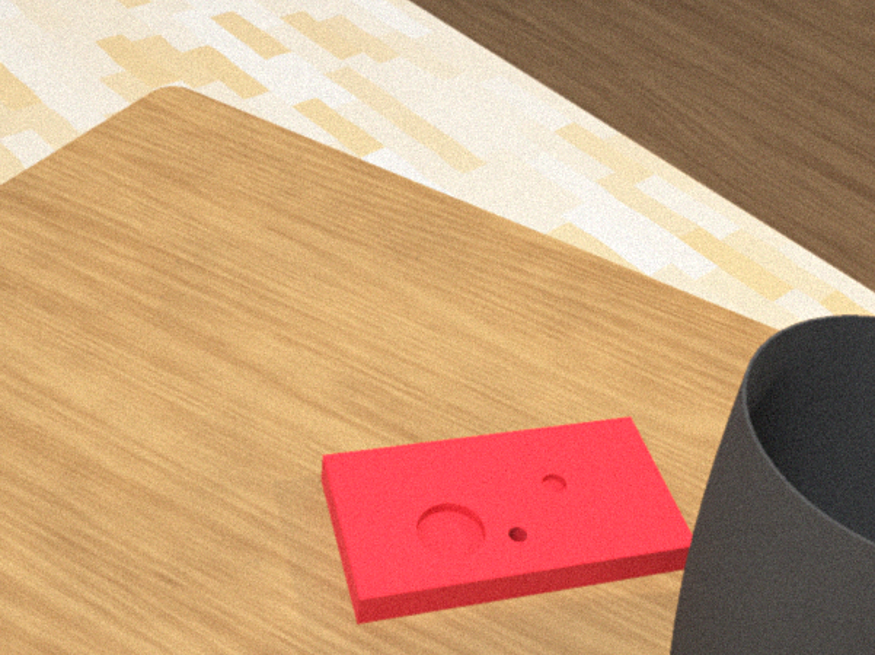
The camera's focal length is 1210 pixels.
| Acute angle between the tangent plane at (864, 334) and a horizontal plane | 90° |
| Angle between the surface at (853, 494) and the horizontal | 85° |
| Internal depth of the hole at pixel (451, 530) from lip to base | 0.005 m |
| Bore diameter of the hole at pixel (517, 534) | 0.007 m |
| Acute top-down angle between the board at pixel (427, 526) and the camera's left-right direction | 15° |
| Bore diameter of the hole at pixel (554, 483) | 0.010 m |
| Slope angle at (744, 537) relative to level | 89° |
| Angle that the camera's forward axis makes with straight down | 49° |
